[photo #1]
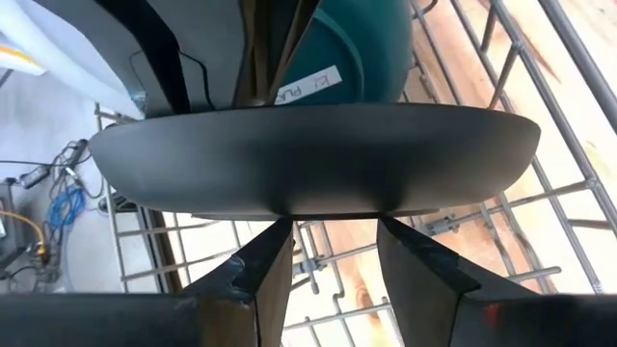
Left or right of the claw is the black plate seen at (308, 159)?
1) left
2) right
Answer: 1
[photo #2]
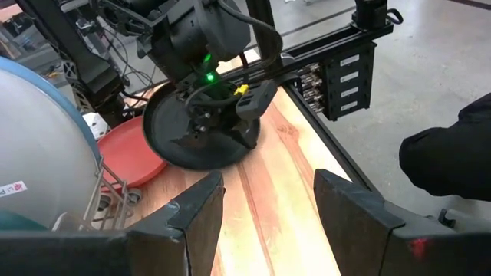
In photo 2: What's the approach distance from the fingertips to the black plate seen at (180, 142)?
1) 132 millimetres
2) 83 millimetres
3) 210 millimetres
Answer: 3
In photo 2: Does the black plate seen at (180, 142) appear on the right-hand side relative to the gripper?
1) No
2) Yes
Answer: 1
